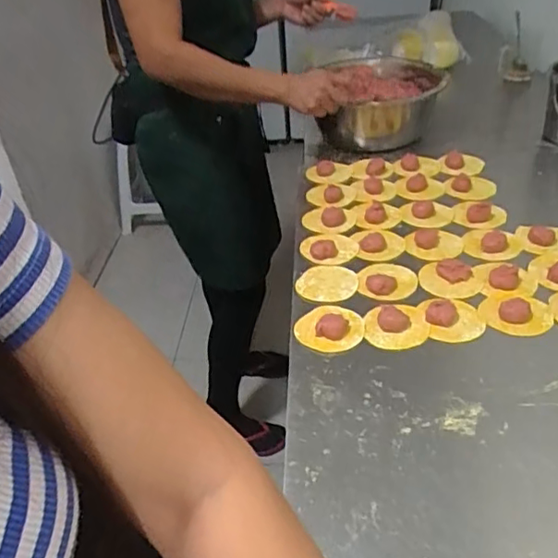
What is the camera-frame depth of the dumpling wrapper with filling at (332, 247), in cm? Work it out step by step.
Edges: (298, 249), (358, 249)
Actual size across the line of sight: about 9.1 cm
Size in the image = 358 - 298 = 60 px
Focal length: about 570 px
Distance from the camera = focal length * actual size / size in the image = 570 * 9.1 / 60 = 86.5 cm
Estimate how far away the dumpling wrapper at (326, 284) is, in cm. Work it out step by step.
Edges: (294, 284), (358, 284)
Actual size across the line of sight: about 9.0 cm
Size in the image = 358 - 294 = 64 px
Distance from the camera = focal length * actual size / size in the image = 570 * 9.0 / 64 = 80.2 cm
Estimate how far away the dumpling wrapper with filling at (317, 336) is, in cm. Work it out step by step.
Edges: (292, 329), (364, 329)
Actual size across the line of sight: about 9.1 cm
Size in the image = 364 - 292 = 72 px
Distance from the camera = focal length * actual size / size in the image = 570 * 9.1 / 72 = 72.0 cm
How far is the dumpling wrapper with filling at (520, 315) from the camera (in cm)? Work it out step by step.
Edges: (479, 313), (553, 318)
Actual size across the line of sight: about 9.4 cm
Size in the image = sqrt((553 - 479)^2 + (318 - 313)^2) = 74 px
Distance from the camera = focal length * actual size / size in the image = 570 * 9.4 / 74 = 72.4 cm
